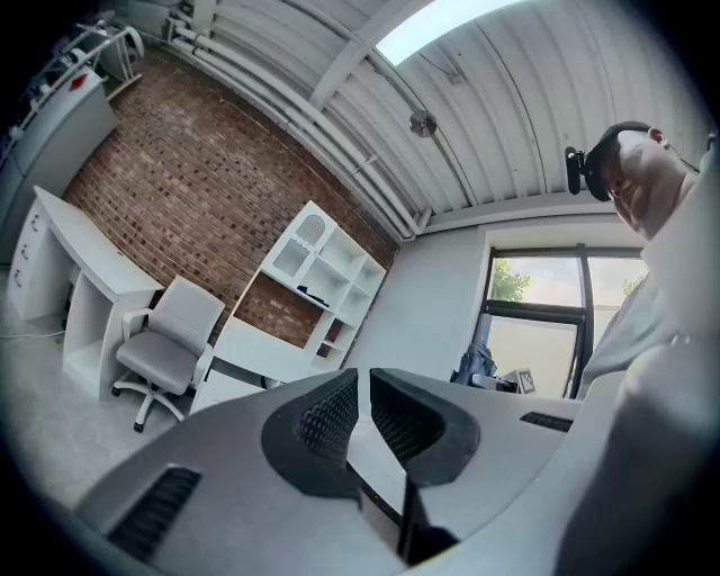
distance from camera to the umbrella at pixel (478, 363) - 29.1cm
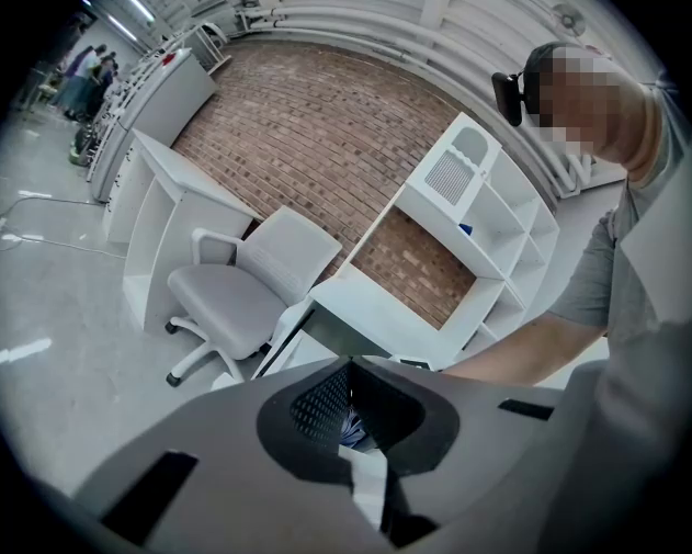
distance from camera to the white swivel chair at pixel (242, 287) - 70.7cm
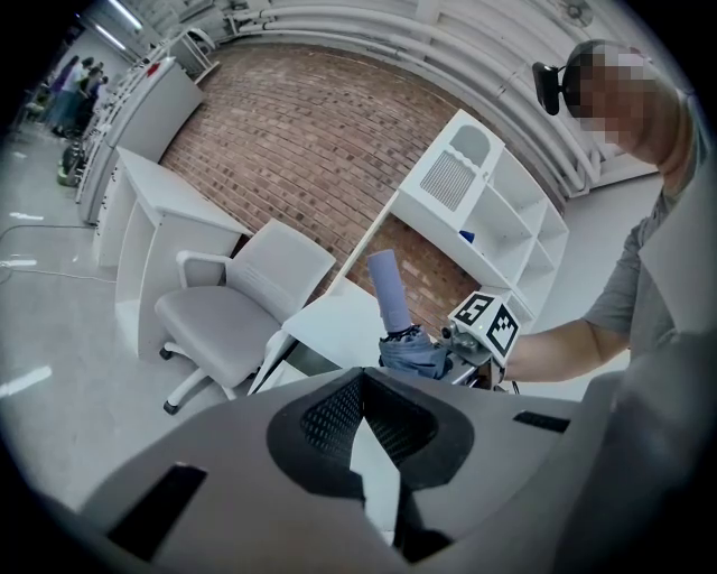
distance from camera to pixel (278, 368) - 33.8cm
